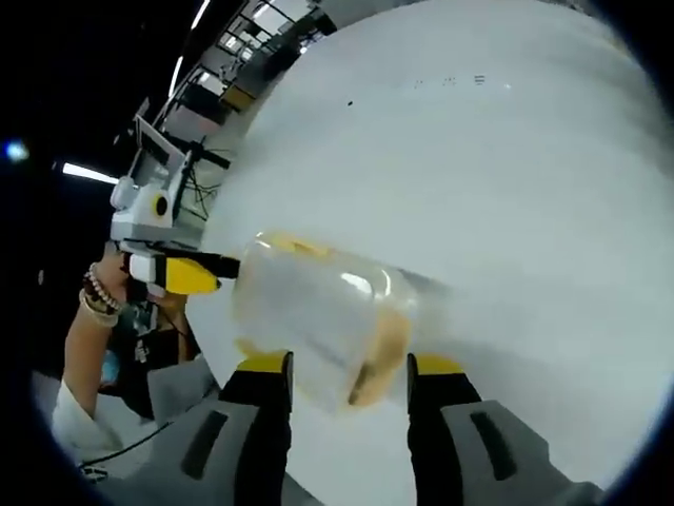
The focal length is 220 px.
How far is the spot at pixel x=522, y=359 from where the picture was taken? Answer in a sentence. It's about 11.7 centimetres away.
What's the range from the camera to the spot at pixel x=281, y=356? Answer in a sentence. I'd say 10.1 centimetres.
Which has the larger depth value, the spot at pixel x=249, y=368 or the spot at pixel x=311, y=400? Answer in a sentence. I'd go with the spot at pixel x=311, y=400.
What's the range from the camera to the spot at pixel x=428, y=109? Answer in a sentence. It's roughly 22.1 centimetres from the lens.
